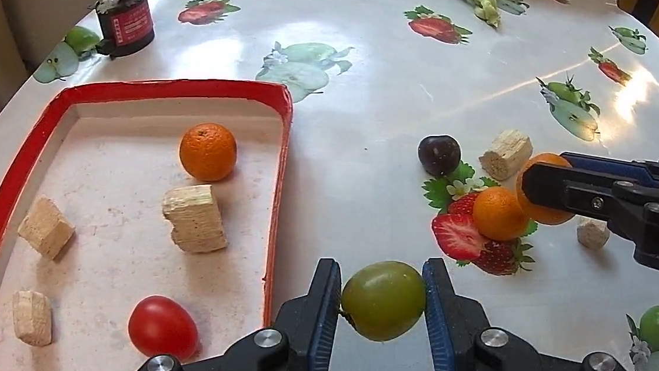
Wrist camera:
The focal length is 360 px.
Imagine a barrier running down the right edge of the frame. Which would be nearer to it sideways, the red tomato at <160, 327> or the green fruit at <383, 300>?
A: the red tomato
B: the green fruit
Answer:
B
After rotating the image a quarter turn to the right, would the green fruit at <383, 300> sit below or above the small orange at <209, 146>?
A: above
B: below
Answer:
B
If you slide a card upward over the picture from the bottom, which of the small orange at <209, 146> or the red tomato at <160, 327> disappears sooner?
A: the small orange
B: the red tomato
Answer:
B
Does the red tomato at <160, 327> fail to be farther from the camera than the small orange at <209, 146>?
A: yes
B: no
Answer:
A
